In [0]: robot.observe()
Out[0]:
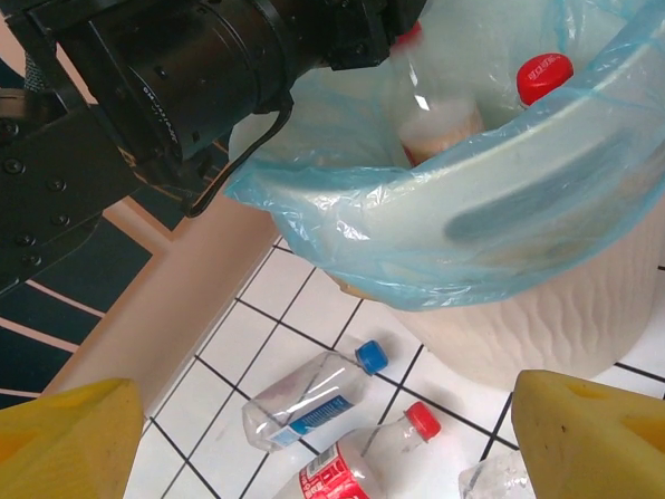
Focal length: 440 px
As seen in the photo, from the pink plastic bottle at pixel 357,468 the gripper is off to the left.
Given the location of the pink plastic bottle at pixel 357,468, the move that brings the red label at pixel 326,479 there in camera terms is 2.7 centimeters right, 0.5 centimeters up and 0.8 centimeters forward.
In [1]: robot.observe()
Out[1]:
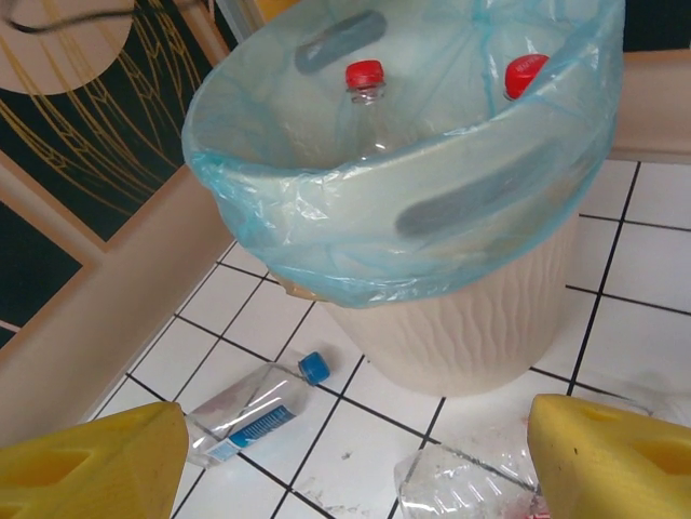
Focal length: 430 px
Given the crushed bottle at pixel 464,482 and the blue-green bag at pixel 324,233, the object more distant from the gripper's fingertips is the crushed bottle.
